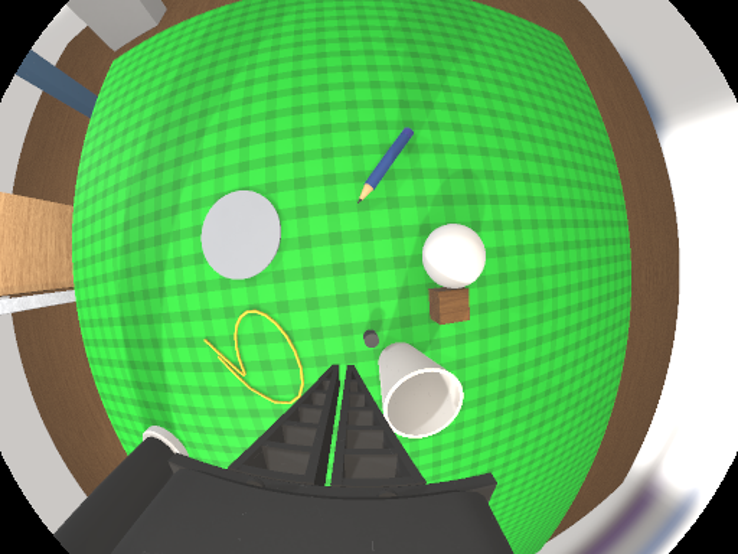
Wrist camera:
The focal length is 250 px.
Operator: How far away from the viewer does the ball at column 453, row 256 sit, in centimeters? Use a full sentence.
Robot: The ball at column 453, row 256 sits 22.1 cm from the camera.
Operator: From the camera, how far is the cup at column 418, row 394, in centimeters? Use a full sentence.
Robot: The camera sees the cup at column 418, row 394 at a depth of 24.3 cm.
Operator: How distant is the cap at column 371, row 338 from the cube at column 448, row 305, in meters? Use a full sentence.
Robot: The distance separating the cube at column 448, row 305 and the cap at column 371, row 338 is roughly 0.088 m.
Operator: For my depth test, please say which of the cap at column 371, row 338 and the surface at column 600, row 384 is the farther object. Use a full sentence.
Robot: Of the cap at column 371, row 338 and the surface at column 600, row 384, the one with the larger depth is the surface at column 600, row 384.
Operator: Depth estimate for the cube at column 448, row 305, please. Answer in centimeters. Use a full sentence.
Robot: The camera is separated from the cube at column 448, row 305 by 25.2 cm.
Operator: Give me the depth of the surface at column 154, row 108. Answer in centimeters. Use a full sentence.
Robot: From where the picture was taken, the surface at column 154, row 108 is about 23.1 cm away.
